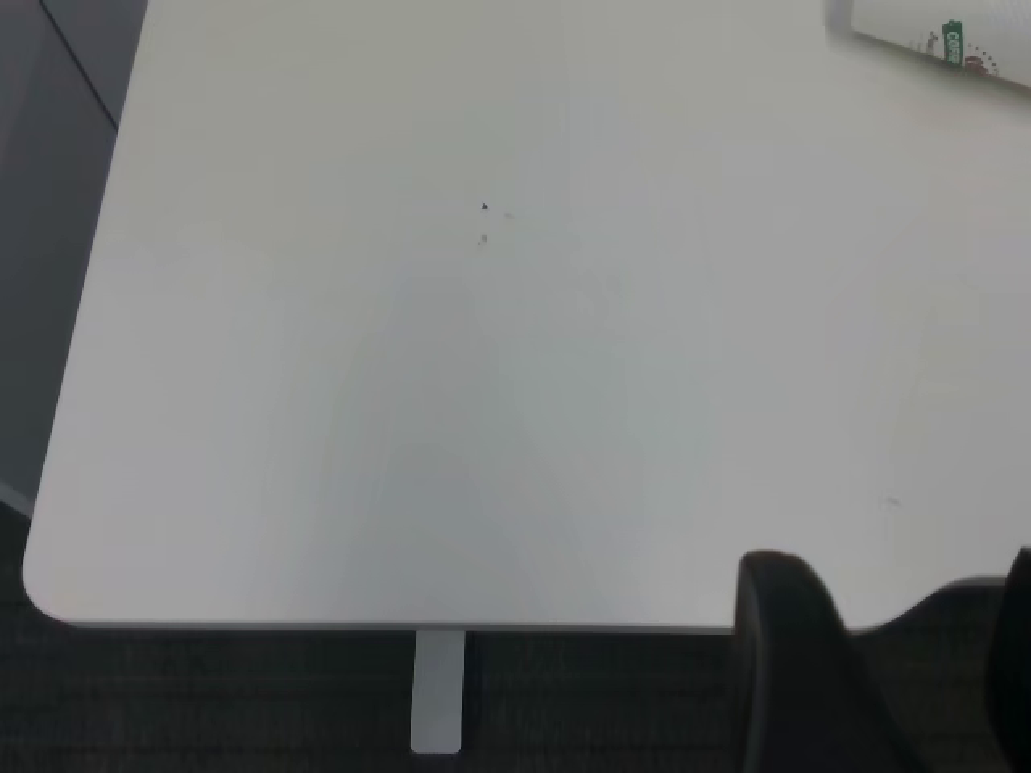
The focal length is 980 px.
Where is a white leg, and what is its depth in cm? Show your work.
Location: (438, 675)
Endpoints: (413, 691), (462, 693)
Size in the image = √((462 − 413)² + (693 − 691)²) = 49 px
Real size ≈ 6.1 cm
Distance = focal length × real size / size in the image = 980 × 6.1 / 49 = 122.0 cm
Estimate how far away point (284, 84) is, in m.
0.592
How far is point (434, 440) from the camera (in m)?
0.498
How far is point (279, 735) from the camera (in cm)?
125.3
